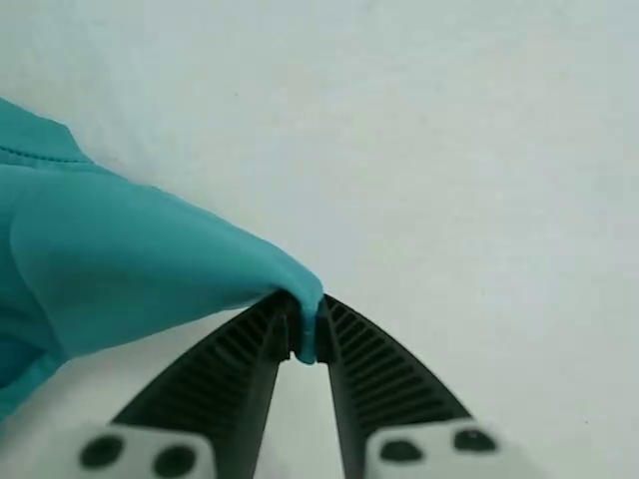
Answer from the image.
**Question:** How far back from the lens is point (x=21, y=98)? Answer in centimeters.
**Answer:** 19.6 centimeters

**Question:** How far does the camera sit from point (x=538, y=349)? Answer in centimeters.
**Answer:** 21.8 centimeters

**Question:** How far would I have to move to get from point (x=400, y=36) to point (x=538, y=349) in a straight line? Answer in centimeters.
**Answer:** 15.9 centimeters

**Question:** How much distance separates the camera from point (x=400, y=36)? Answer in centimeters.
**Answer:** 19.4 centimeters

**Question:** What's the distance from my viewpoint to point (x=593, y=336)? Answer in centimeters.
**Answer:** 21.8 centimeters

